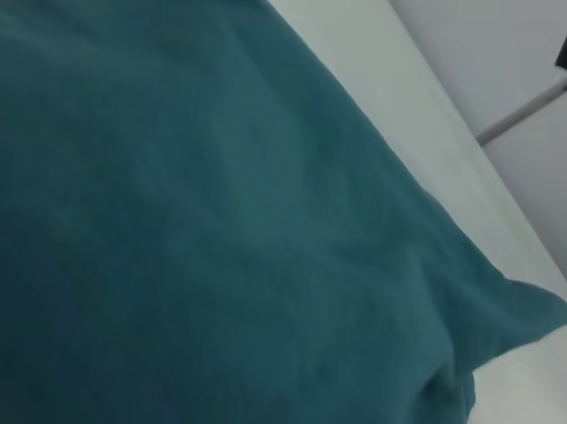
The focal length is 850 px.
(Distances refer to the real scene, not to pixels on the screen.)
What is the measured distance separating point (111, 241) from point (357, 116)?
0.523ft

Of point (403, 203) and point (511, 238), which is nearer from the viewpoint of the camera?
point (403, 203)

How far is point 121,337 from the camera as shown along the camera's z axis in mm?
178

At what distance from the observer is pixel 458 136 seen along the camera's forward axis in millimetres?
749

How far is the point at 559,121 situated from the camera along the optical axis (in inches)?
30.41

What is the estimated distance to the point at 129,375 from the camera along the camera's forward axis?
0.177m

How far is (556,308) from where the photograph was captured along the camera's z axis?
378 millimetres

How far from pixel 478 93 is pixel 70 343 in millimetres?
679

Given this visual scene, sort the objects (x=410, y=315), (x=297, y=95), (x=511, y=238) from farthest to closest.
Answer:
(x=511, y=238), (x=297, y=95), (x=410, y=315)

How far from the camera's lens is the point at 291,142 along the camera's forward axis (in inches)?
11.23

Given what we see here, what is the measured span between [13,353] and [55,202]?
0.110 ft

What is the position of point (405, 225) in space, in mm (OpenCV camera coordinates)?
(45, 5, 320)

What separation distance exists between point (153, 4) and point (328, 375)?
14.9 centimetres

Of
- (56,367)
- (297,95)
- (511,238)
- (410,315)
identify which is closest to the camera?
(56,367)

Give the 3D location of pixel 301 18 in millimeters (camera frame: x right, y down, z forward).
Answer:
(12, -129, 581)

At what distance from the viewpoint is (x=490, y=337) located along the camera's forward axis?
0.321 m

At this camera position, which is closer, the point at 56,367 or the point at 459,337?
the point at 56,367

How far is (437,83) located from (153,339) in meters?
0.660

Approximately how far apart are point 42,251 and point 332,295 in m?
0.082

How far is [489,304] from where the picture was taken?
337 mm

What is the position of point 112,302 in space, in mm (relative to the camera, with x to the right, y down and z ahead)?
(-36, 19, 179)

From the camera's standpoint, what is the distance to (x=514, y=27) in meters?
0.786

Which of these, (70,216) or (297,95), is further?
(297,95)
